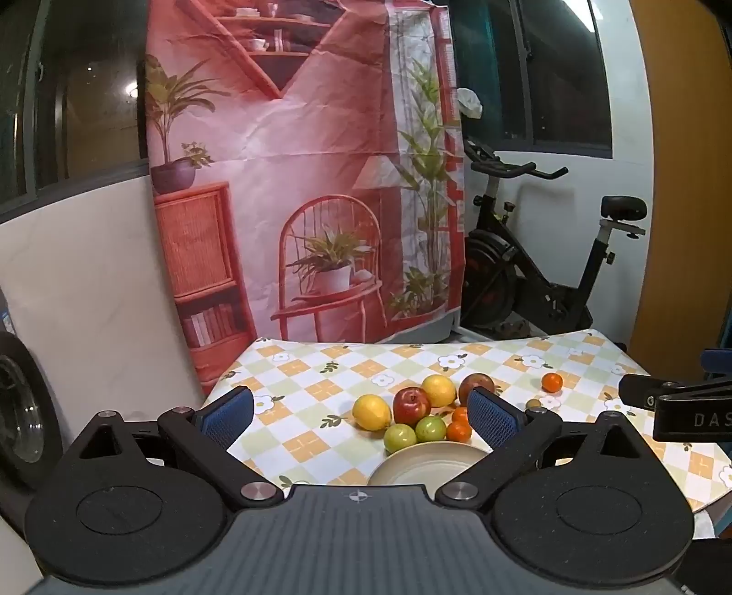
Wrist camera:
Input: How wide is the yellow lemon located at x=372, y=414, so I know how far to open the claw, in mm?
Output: 55 mm.
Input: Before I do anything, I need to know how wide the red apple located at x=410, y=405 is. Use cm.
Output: 5.7 cm.
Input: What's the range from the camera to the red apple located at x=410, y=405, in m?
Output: 0.496 m.
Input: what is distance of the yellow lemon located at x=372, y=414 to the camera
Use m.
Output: 0.502 m.
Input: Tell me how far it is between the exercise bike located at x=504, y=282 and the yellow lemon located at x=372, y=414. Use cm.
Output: 125.6 cm.
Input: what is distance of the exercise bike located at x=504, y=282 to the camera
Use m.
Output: 1.524 m.
